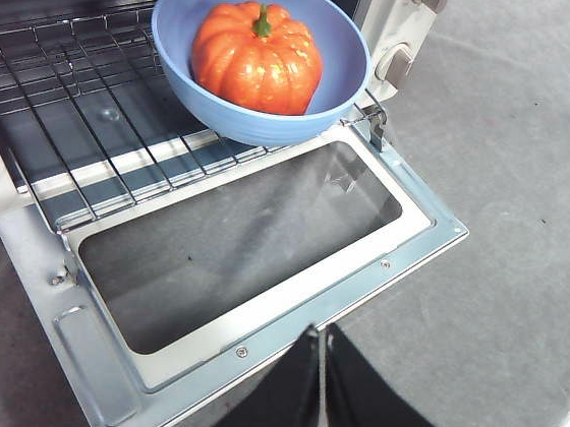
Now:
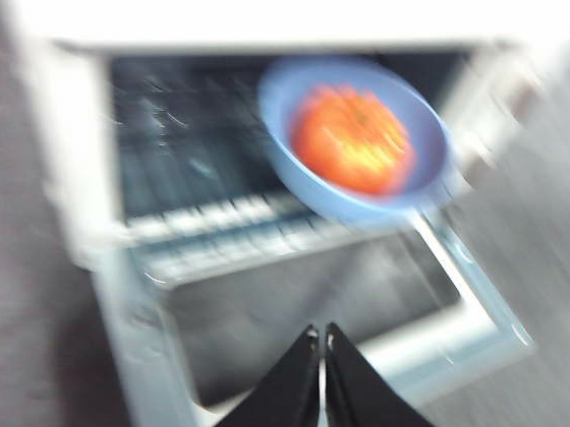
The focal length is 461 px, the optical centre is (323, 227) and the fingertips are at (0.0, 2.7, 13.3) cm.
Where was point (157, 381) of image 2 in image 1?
[88, 337]
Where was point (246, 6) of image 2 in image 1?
out of view
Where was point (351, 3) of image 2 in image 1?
out of view
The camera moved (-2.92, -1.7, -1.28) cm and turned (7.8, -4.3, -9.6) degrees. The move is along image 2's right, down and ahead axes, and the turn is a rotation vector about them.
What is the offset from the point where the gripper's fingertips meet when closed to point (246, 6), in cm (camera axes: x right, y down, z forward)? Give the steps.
Same point in image 1: out of view, so can't triangulate
Depth by eye ≈ 22.2 cm
Right of the camera = (x − centre x) × depth ÷ focal length = (246 − 323) × 22.2 ÷ 461 = -3.7 cm
Down from the camera = (y − centre y) × depth ÷ focal length = (6 − 227) × 22.2 ÷ 461 = -10.6 cm
Offset = (right, down, depth) − fingertips = (-3.7, -10.6, 22.2) − (0.0, 2.7, 13.3) = (-3.7, -13.3, 8.9) cm
Between the fingers? no
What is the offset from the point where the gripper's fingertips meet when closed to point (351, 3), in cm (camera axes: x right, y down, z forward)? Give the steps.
Same point in image 1: out of view, so can't triangulate
Depth by eye ≈ 25.4 cm
Right of the camera = (x − centre x) × depth ÷ focal length = (351 − 323) × 25.4 ÷ 461 = 1.5 cm
Down from the camera = (y − centre y) × depth ÷ focal length = (3 − 227) × 25.4 ÷ 461 = -12.3 cm
Offset = (right, down, depth) − fingertips = (1.5, -12.3, 25.4) − (0.0, 2.7, 13.3) = (1.5, -15.0, 12.1) cm
Between the fingers? no
